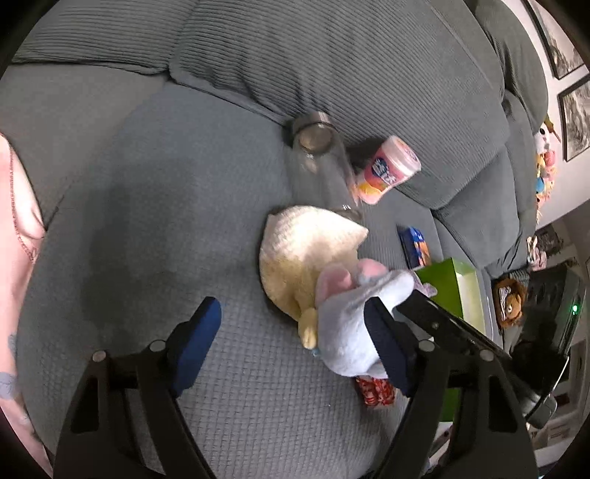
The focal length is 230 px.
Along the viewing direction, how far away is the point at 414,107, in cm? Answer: 27.9 cm
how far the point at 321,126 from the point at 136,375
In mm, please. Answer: 315 mm
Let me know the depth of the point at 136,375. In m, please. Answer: 0.052 m
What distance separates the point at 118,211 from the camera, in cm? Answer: 15.1 cm
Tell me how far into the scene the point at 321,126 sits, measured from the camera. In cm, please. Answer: 27.8 cm
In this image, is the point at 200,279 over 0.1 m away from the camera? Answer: yes
